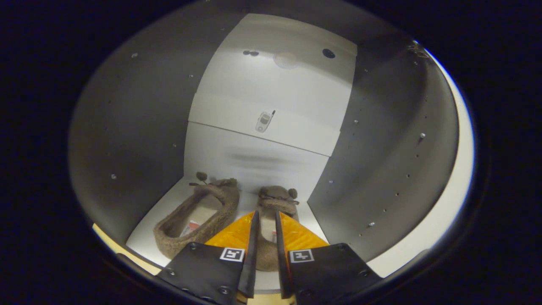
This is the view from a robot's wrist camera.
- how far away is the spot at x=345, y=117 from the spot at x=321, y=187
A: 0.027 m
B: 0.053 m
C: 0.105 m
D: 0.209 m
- D
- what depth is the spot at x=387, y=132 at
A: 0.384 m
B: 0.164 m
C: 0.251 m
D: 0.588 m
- B
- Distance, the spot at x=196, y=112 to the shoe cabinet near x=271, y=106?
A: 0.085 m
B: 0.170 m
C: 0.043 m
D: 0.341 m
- B
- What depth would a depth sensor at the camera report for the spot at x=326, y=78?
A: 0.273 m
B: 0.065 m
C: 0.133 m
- A
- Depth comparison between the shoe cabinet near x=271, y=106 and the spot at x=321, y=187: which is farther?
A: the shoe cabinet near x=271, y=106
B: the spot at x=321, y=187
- B
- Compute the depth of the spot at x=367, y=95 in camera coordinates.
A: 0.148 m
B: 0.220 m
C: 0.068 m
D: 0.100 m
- B
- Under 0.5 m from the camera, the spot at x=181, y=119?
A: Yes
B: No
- A
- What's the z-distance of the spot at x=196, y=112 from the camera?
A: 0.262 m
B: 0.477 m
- A
